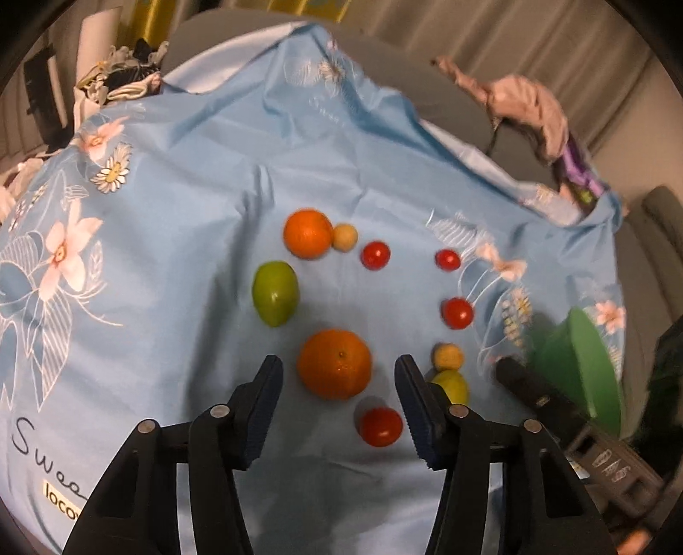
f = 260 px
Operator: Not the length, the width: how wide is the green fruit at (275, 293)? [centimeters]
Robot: It's about 3.3cm across.
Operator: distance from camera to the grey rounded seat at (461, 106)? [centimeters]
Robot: 42.8cm, roughly.
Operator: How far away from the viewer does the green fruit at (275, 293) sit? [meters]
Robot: It's about 0.166m away.
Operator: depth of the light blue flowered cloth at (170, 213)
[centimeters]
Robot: Looks like 17.8cm.
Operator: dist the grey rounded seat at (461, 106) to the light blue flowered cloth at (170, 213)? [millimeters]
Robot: Just about 588mm.
